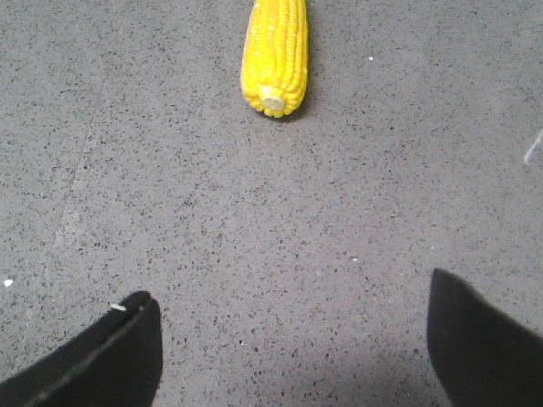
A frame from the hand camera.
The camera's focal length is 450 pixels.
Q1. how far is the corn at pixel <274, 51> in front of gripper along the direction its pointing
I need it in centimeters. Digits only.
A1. 25.7

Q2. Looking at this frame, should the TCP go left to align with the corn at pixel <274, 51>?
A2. yes

